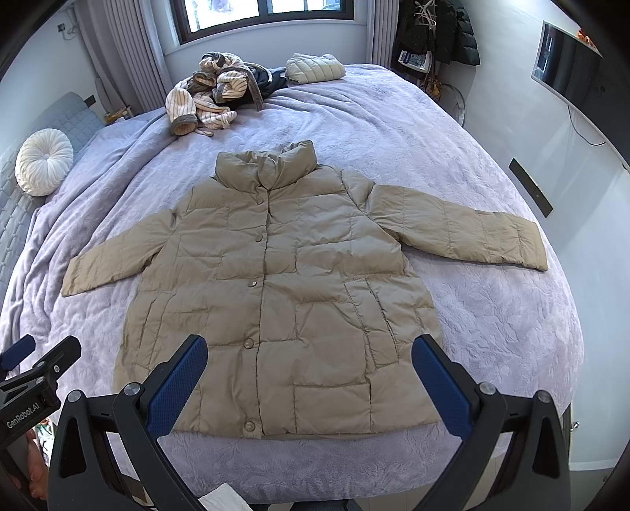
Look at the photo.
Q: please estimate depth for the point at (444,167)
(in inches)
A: Depth: 20.7 in.
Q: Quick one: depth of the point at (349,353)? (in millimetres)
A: Depth: 301 mm.
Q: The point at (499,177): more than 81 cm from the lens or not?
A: no
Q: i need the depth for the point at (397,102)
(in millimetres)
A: Around 740 mm.
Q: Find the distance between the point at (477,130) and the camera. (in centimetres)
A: Around 119.4 cm.
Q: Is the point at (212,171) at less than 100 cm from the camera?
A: yes
